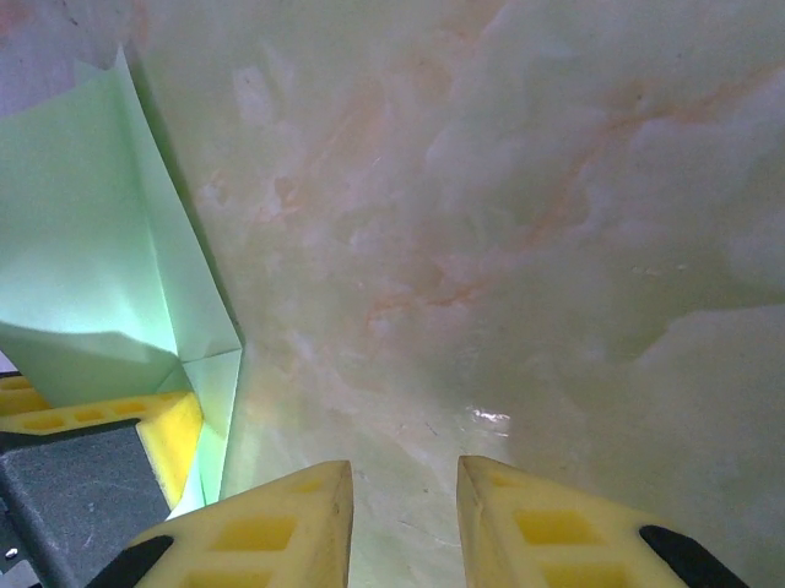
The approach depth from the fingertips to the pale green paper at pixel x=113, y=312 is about 3 in.
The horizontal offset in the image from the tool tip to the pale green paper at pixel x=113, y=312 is 4 in to the left.
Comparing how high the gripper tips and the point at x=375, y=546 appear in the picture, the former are higher.
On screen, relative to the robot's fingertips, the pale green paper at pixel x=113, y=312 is higher.
